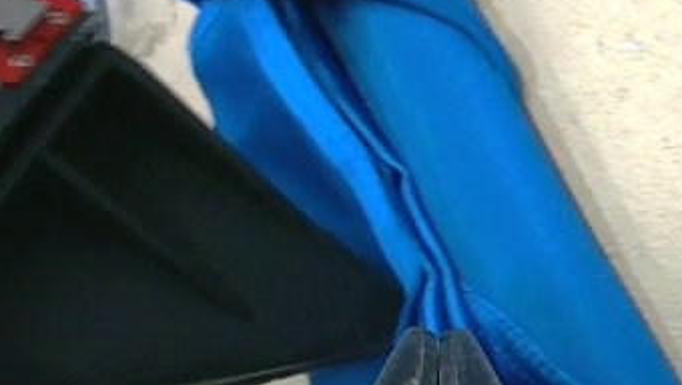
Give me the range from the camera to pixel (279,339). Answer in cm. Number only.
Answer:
16.9
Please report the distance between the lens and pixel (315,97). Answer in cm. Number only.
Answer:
19.9
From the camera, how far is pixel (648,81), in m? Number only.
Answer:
0.152
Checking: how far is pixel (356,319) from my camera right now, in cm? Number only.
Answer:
17.8
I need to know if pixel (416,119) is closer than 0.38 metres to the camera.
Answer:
Yes.
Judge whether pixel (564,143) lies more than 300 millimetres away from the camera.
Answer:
No.
